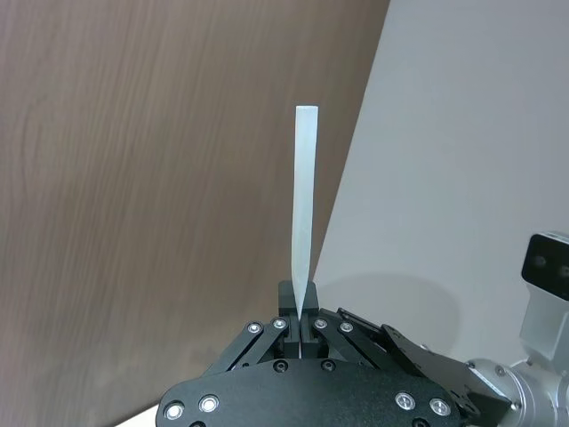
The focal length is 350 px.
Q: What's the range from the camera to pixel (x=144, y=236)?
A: approx. 0.418 metres
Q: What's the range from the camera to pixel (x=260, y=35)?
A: approx. 0.483 metres
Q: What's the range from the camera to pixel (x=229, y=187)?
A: approx. 0.520 metres
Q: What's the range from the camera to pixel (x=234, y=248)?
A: approx. 0.575 metres
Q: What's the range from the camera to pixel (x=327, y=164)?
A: approx. 0.772 metres
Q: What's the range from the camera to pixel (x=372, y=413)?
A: approx. 0.123 metres
